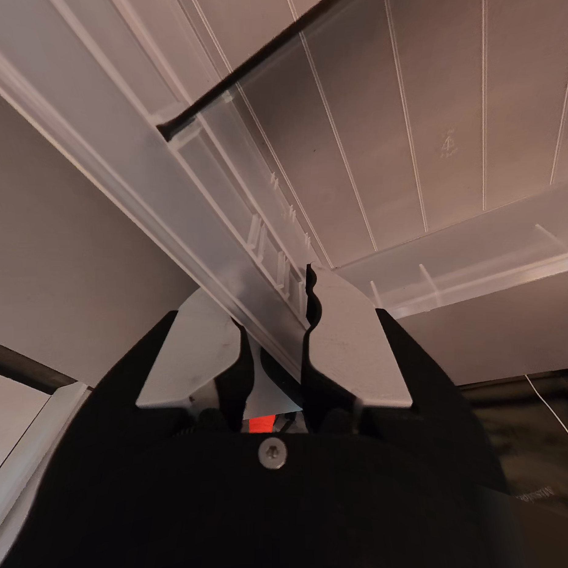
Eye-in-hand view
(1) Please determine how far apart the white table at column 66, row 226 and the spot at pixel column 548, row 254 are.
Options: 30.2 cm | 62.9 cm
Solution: 30.2 cm
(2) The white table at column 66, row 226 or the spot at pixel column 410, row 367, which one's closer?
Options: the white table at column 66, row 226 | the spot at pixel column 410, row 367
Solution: the spot at pixel column 410, row 367
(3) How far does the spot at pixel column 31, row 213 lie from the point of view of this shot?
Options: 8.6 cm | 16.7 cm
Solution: 16.7 cm
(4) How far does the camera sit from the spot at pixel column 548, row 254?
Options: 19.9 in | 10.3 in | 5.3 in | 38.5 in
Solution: 5.3 in
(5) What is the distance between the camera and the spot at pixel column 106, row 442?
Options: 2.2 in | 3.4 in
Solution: 2.2 in
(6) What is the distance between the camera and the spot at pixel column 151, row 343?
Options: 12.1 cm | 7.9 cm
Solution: 7.9 cm
